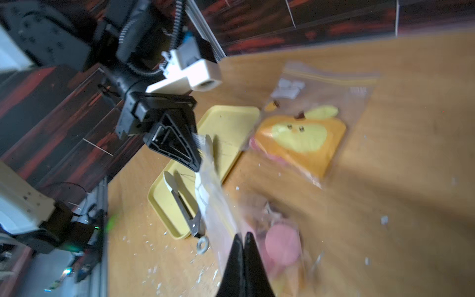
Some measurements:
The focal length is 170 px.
Relative to the end effector, the pink cookie seen at column 282, row 239 falls on the right.
To line the gripper up with the yellow tray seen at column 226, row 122, it needs to move 40 millimeters left.
